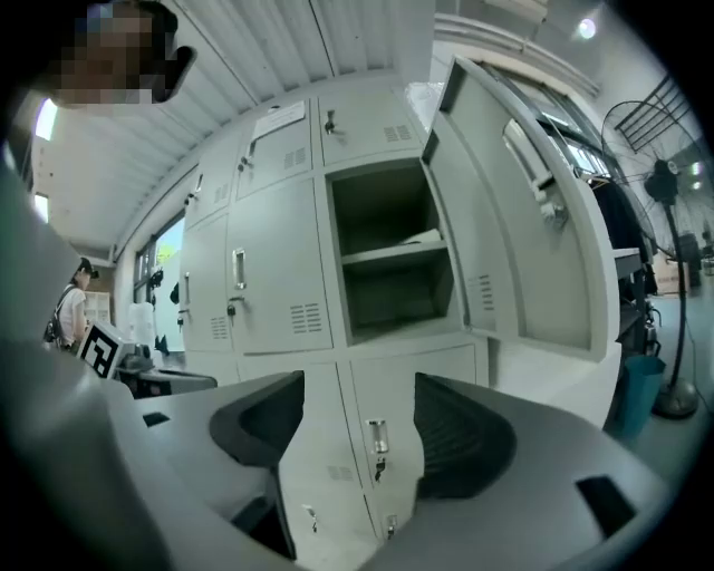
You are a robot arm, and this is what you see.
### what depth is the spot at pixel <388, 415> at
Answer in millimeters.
318 millimeters

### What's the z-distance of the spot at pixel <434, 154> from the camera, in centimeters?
30.1 centimeters

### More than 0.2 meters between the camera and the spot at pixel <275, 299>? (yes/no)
yes

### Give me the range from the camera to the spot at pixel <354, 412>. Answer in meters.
0.330 meters

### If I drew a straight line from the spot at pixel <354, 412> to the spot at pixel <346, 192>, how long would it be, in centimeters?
57.7 centimeters

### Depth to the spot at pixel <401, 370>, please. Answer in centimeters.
32.0 centimeters

